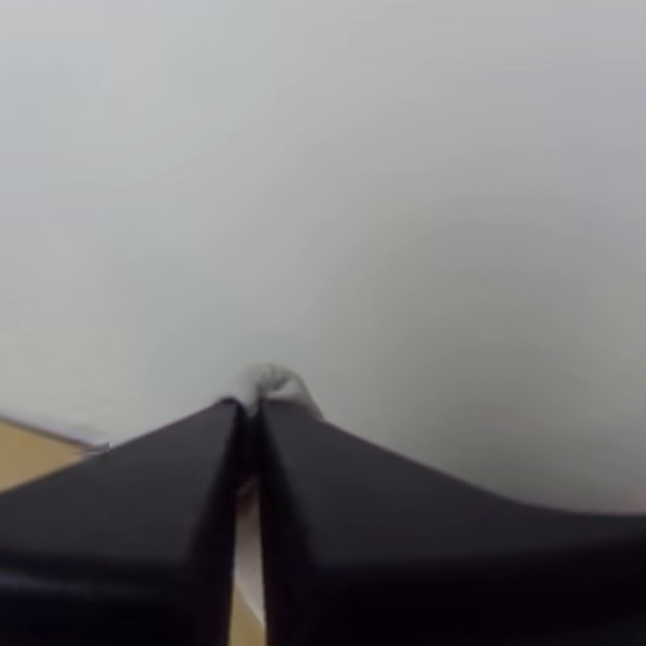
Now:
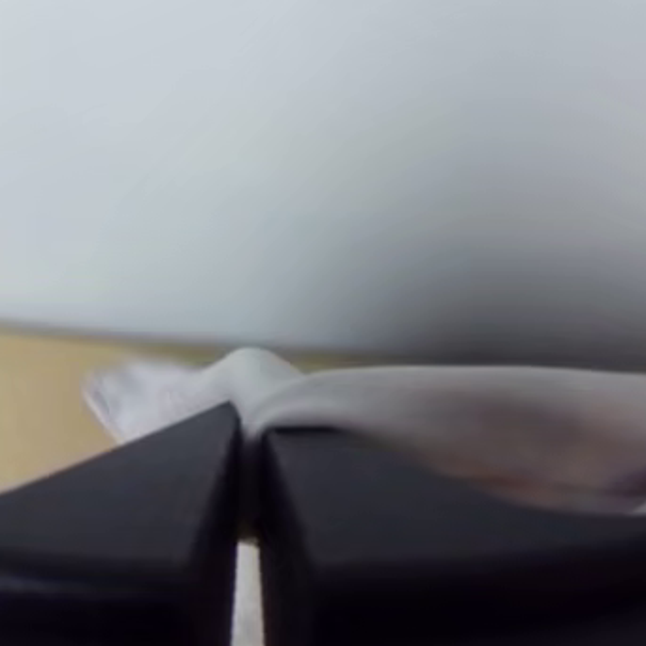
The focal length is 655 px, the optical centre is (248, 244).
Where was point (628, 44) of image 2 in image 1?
[618, 331]
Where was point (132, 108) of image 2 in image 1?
[260, 330]
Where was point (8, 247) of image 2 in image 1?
[130, 399]
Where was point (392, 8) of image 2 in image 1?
[459, 296]
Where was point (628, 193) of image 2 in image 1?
[596, 428]
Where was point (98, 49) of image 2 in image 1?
[249, 288]
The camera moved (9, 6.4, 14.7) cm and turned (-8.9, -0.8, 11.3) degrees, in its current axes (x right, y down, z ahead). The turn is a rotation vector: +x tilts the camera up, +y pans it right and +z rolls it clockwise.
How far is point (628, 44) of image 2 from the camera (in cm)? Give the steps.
Same point in image 1: (618, 331)
Lens distortion: too large to triangulate
Depth by eye ≈ 36.2 cm
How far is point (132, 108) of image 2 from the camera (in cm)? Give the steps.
Same point in image 1: (260, 330)
Lens distortion: small
With the camera's turn undone = (260, 330) rotated by (8.9, 0.8, -11.3) degrees = (276, 224)
Disparity in x = 276 − 132 = 144 px
Pixels from centre = 276 − 248 = 28 px
Depth = (focal length × move right − pixels from centre × move ahead) / disparity = (655 × 9 − 28 × 14.7) / 144 = (5895 − 411.6) / 144 = 5483.4 / 144 = 38.1 cm
